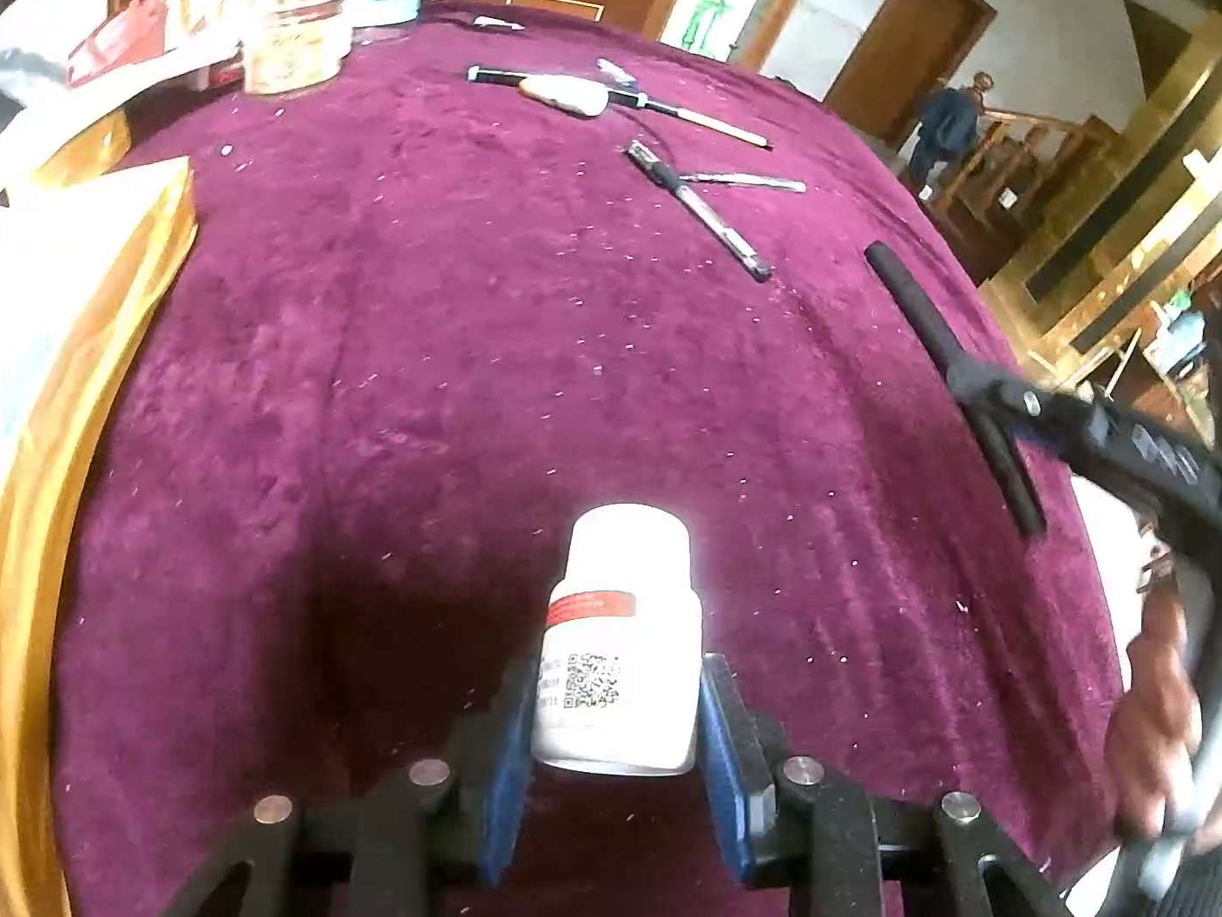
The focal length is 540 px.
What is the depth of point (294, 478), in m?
0.139
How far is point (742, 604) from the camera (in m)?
0.169
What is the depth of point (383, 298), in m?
0.179
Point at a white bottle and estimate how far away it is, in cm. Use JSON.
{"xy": [624, 646], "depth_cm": 9.5}
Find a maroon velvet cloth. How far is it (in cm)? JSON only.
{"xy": [436, 329], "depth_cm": 18.0}
